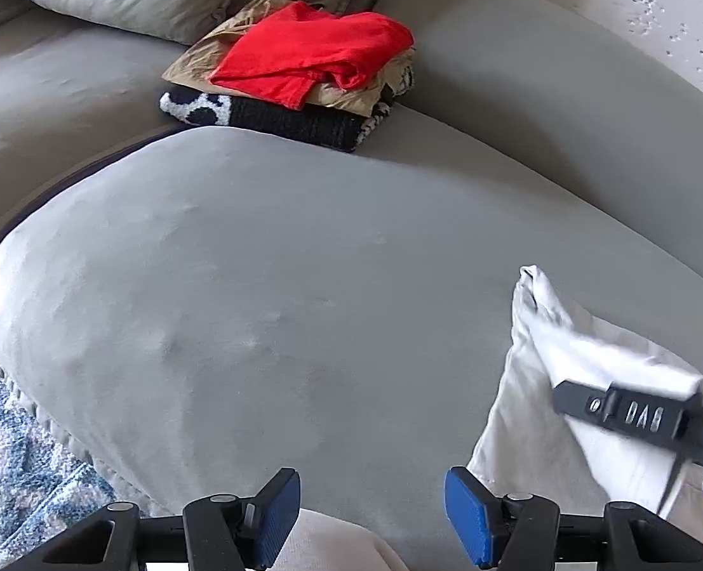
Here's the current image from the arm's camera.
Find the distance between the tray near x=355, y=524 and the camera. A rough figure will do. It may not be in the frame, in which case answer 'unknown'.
unknown
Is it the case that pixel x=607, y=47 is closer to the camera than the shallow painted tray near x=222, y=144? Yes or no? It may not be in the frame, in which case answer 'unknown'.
unknown
